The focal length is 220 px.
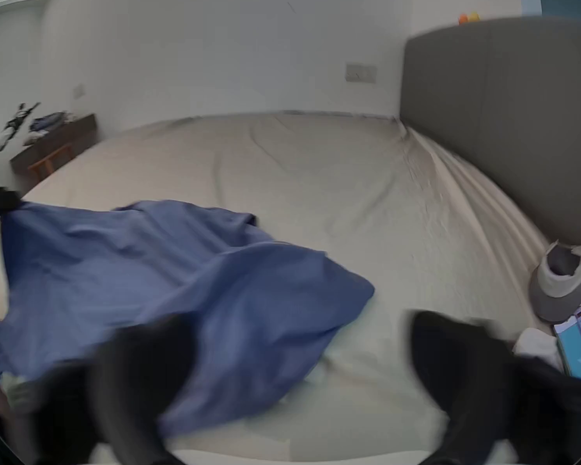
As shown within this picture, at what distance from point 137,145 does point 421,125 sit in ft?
4.308

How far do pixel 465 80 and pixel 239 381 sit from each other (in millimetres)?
879

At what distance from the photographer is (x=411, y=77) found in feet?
2.605

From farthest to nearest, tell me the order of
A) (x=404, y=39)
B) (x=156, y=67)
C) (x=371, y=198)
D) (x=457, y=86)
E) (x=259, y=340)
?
(x=156, y=67) > (x=404, y=39) > (x=457, y=86) > (x=371, y=198) > (x=259, y=340)

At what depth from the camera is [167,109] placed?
1.151m

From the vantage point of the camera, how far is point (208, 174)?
50.5 cm

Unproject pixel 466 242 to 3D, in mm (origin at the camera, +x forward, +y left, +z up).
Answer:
(279, -278, -21)

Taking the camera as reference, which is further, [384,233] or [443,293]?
[384,233]

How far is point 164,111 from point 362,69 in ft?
4.123

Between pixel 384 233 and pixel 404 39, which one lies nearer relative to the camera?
pixel 384 233

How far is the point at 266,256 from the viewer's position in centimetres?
23.4

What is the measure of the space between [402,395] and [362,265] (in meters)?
0.164

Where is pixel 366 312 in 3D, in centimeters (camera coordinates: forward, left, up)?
(21.9, -8.0, -8.7)

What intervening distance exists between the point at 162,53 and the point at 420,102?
1490mm

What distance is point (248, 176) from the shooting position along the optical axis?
0.479m

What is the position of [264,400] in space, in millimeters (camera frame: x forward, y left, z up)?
(153, 23, -142)

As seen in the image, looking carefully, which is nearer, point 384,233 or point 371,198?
point 384,233

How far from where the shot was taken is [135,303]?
0.231 meters

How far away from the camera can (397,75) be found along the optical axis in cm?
92.3

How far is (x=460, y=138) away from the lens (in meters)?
0.530

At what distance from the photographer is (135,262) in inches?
10.19

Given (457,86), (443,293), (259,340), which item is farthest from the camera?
(457,86)

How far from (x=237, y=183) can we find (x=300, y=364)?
37.7 cm
